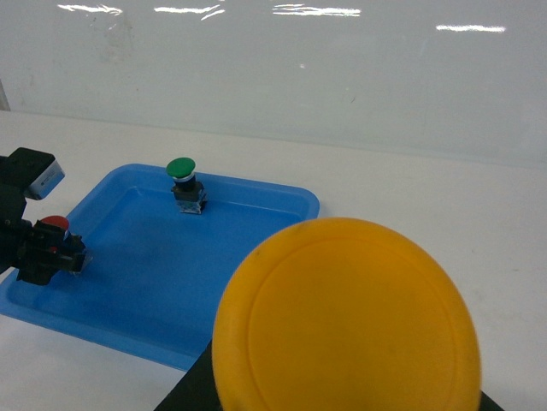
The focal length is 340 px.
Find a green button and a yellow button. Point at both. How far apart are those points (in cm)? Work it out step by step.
Green button: at (181, 167), depth ≈ 43.9 cm
Yellow button: at (340, 317), depth ≈ 6.6 cm
Gap in the image plane ≈ 15.9 cm
Depth gap = 43.9 - 6.6 = 37.3 cm
Straight-line distance = sqrt(gap in the image plane^2 + depth gap^2) = sqrt(15.9^2 + 37.3^2) = 40.5 cm
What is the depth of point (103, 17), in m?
0.627
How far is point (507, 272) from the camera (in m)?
0.393
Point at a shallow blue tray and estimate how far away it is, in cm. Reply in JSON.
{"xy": [145, 299], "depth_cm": 39.3}
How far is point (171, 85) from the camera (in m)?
0.650
